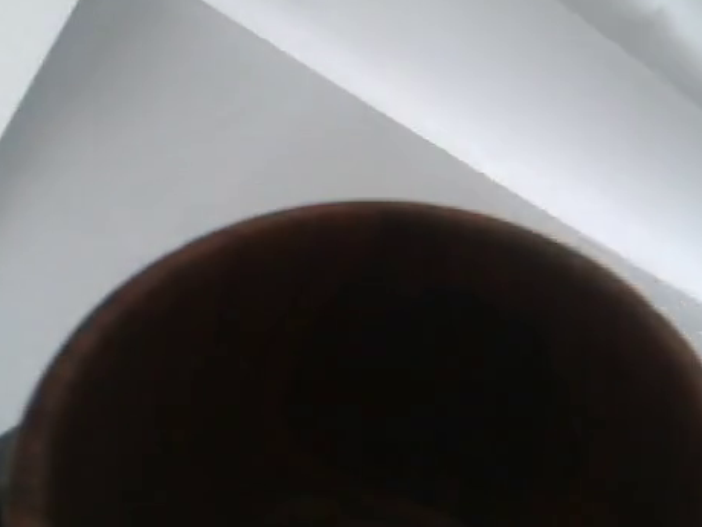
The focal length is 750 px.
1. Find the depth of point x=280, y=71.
33.6 cm
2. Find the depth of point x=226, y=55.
33.6 cm
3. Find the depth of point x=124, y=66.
34.6 cm
